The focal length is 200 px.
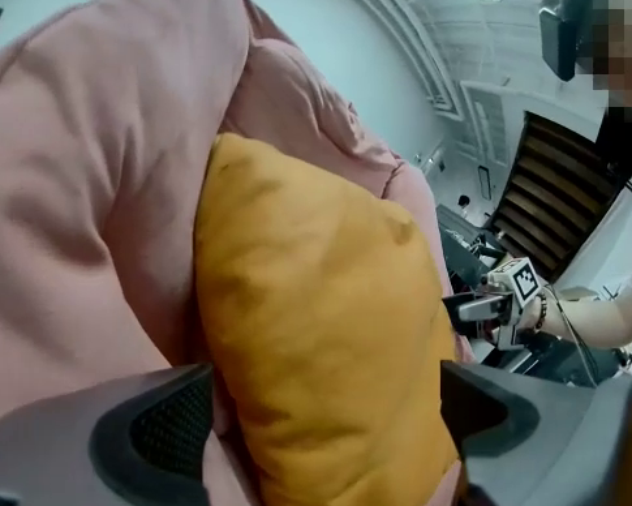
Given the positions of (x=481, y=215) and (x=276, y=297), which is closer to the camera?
(x=276, y=297)

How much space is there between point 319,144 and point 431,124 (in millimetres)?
3387

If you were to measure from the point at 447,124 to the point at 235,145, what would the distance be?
12.669 ft

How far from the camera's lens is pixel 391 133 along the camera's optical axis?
235.5cm

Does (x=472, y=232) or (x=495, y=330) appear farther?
(x=472, y=232)

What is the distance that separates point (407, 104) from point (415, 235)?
2.953 metres

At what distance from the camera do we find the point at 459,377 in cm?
8.3

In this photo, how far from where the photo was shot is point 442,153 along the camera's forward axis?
9.513 feet

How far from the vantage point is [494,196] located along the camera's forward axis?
314.1 centimetres

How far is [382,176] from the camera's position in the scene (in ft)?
1.241

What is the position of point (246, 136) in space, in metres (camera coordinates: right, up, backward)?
(-0.076, 0.128, -0.196)

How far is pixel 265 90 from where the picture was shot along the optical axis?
18.2 centimetres

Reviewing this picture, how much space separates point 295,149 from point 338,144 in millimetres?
76

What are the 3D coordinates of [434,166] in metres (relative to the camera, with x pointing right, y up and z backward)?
(2.061, 1.574, -3.010)

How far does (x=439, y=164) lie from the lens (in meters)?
3.052

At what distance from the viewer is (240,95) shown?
6.81 inches

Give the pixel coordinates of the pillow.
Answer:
(313, 371)

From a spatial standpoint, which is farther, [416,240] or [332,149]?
[332,149]

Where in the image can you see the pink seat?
(52,228)
